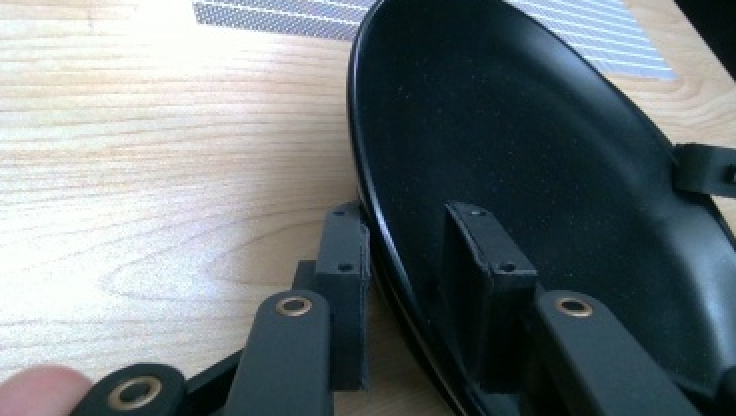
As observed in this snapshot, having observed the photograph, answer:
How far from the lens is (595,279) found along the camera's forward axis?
187 mm

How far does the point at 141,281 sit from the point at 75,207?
0.029 meters

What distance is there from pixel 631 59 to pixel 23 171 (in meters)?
0.451

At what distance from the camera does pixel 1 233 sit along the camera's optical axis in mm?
116

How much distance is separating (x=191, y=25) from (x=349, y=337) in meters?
0.156

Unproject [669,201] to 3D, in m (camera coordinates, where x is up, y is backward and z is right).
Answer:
(0.003, -0.214, 0.149)

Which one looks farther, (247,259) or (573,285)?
(573,285)

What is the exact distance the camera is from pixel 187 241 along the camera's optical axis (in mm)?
137

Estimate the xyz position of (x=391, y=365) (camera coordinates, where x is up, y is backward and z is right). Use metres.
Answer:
(-0.055, -0.150, 0.008)

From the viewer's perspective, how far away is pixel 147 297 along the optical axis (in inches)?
4.90

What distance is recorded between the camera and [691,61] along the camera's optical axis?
47.6cm

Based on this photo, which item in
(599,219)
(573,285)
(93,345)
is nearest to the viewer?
(93,345)

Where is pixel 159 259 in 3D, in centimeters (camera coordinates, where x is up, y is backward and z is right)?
(-1.5, -13.1, -6.3)

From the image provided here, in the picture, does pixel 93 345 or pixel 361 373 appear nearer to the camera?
pixel 361 373

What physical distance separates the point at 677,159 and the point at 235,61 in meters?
0.216

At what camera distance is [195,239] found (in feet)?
0.454

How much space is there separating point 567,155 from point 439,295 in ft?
0.455

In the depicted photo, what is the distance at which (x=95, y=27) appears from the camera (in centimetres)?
15.7

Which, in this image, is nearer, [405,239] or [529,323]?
[529,323]

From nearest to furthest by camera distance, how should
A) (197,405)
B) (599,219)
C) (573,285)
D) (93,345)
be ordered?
1. (197,405)
2. (93,345)
3. (573,285)
4. (599,219)

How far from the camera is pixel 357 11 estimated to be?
23.4 cm

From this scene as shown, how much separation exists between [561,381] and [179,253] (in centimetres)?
11.4

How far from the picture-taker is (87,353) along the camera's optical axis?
11.2 centimetres
